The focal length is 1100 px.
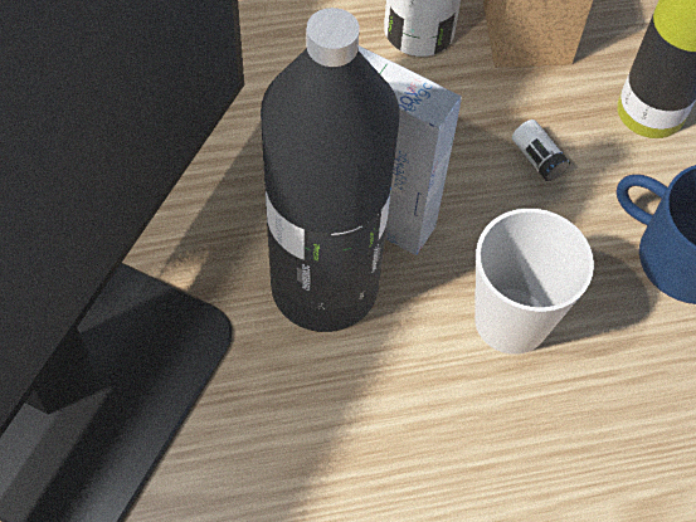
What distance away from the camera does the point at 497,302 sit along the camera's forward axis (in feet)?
2.609

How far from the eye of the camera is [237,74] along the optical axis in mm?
868

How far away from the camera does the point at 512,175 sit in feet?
3.149

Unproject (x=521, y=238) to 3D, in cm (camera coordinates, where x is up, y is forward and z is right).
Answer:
(1.7, 84.7, 13.3)

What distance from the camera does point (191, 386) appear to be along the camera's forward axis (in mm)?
844

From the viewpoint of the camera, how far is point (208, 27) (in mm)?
777

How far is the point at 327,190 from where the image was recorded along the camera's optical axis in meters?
0.698

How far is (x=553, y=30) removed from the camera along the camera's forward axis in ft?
3.205

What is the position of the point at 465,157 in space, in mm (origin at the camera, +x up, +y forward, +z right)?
(90, 967, 102)

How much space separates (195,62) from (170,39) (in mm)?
55

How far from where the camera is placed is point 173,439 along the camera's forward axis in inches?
32.69

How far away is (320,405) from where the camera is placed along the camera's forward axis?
85.0 centimetres

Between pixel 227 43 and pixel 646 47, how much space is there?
0.349m

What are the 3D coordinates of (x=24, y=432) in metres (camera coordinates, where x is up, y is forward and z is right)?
(-0.127, 0.822, -0.240)
